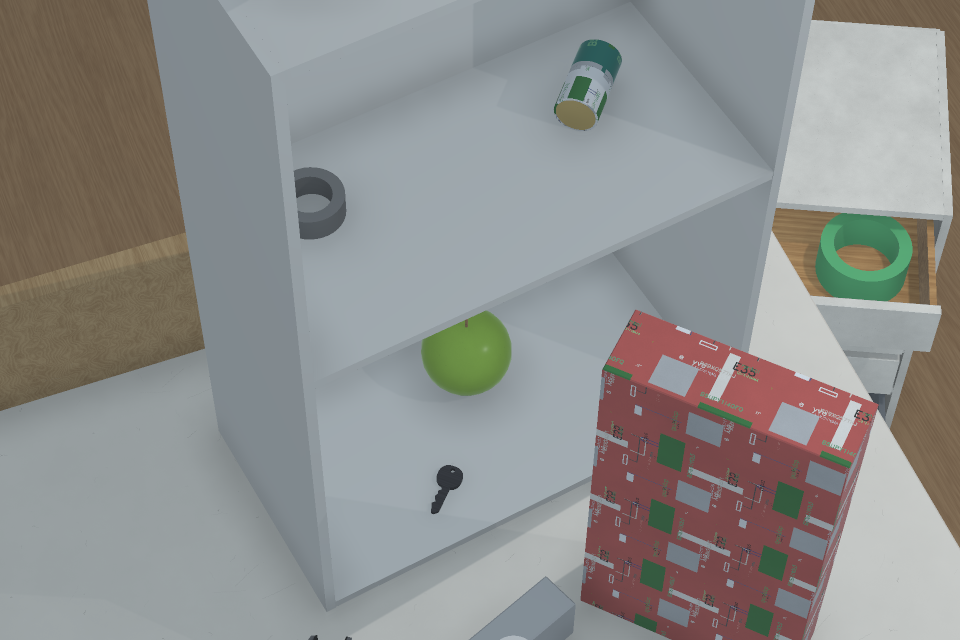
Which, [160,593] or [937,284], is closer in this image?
[160,593]

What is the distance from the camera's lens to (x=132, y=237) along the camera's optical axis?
3.051 metres

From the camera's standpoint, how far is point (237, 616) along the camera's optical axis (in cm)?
167.3

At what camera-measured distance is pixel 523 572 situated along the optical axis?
1.698 meters

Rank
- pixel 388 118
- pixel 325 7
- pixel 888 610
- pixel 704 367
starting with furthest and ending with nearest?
pixel 888 610 → pixel 388 118 → pixel 704 367 → pixel 325 7

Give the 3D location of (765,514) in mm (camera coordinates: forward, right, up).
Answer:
(1468, 194, -132)

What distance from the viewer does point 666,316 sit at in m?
1.823

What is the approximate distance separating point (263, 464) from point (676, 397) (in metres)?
0.388

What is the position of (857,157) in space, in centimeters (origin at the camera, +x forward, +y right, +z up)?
(255.0, 44.5, 19.1)

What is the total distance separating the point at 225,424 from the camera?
5.687 feet

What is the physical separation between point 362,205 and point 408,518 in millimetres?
313

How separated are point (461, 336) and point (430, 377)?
0.049 metres

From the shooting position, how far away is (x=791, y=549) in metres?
1.487

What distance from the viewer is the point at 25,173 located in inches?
122.73

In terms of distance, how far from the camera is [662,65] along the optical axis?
1.593 meters

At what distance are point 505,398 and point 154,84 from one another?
5.175 ft

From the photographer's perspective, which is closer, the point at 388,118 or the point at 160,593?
the point at 388,118
